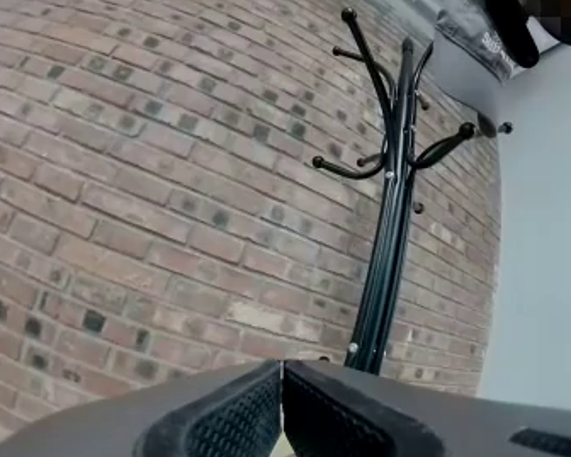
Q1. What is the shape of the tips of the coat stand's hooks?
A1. Rounded, like small balls

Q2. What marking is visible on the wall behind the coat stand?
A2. The wall has a brick pattern with scattered dark patches.

Q3. Let me know the depth of the surface at (214, 315).
A3. About 51.2 centimetres

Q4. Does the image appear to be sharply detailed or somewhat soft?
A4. The image appears somewhat soft, with fine details slightly blurred.

